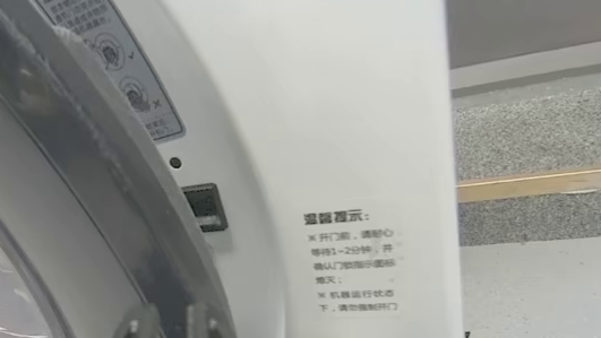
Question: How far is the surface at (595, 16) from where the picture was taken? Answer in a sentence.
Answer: Along the camera's viewing axis, the surface at (595, 16) is 1101 mm out.

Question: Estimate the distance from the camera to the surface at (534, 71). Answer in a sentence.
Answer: The camera sees the surface at (534, 71) at a depth of 1105 mm.

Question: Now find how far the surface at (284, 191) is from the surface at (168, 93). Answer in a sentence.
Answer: The distance from the surface at (168, 93) to the surface at (284, 191) is 53 mm.

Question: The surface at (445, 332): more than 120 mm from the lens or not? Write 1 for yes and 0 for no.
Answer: 1

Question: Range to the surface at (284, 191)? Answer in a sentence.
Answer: The surface at (284, 191) has a depth from the camera of 198 mm.

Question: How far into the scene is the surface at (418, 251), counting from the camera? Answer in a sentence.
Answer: The surface at (418, 251) has a depth from the camera of 202 mm.

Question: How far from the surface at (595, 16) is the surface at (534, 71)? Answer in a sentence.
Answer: The surface at (534, 71) and the surface at (595, 16) are 128 mm apart.

